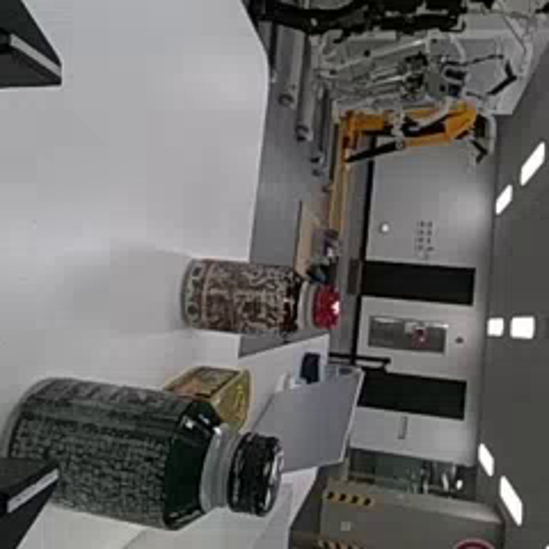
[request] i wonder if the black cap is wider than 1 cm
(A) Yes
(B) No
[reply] (A) Yes
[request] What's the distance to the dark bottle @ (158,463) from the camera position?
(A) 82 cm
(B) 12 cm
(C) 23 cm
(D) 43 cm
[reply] (C) 23 cm
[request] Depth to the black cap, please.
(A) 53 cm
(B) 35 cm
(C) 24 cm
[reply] (C) 24 cm
